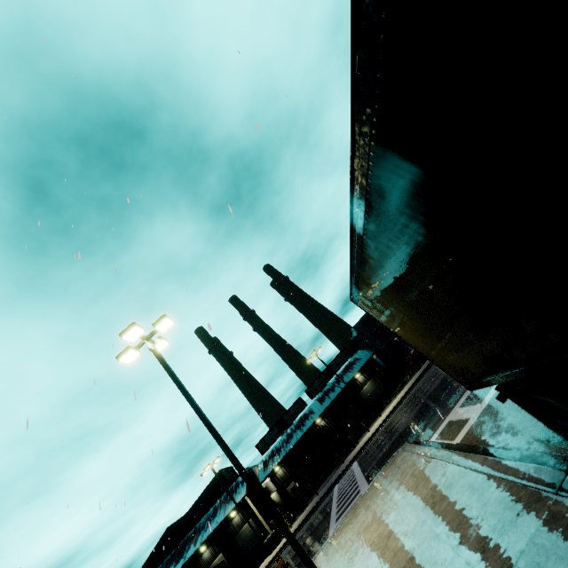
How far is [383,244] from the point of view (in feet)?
12.6

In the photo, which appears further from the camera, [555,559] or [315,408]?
[315,408]

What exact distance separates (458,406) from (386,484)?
3.75 meters

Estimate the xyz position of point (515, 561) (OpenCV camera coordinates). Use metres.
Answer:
(2.53, 3.04, 3.11)

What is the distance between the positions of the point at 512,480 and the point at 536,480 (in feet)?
1.73

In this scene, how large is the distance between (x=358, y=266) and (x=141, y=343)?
10.0m

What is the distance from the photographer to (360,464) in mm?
20641

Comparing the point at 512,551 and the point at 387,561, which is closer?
the point at 512,551

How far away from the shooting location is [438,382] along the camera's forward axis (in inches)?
675

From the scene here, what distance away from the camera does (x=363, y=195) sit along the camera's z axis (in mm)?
3363

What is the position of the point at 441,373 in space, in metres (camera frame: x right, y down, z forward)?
(10.52, 5.96, 18.97)

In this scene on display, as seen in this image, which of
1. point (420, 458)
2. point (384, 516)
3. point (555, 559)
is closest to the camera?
point (555, 559)

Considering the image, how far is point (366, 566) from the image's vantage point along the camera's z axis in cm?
635

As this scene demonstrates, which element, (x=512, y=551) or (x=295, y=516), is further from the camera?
(x=295, y=516)

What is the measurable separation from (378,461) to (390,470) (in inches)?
240

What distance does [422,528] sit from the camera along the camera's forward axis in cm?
539

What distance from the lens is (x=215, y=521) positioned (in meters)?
32.6

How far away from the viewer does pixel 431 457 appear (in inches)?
303

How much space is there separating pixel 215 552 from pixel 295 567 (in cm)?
2934

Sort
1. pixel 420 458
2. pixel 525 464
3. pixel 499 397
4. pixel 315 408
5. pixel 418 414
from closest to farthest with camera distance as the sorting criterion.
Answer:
pixel 525 464
pixel 499 397
pixel 420 458
pixel 418 414
pixel 315 408

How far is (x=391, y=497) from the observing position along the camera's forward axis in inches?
326

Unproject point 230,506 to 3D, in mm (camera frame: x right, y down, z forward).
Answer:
(-6168, 25539, 32625)

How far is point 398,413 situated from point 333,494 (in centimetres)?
804
